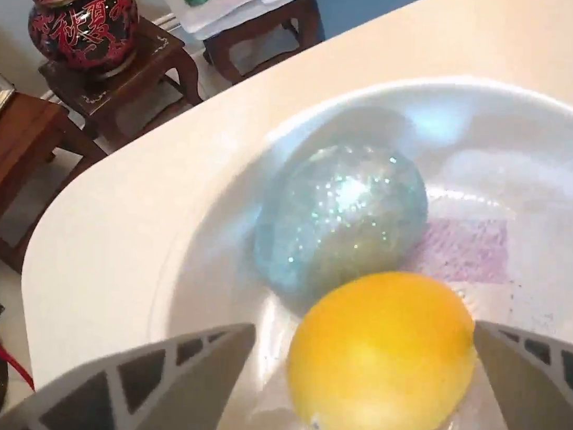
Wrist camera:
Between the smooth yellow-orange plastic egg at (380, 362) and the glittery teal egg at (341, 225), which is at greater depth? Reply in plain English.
The glittery teal egg, I'd say.

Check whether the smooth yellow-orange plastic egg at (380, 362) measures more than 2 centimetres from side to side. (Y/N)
Y

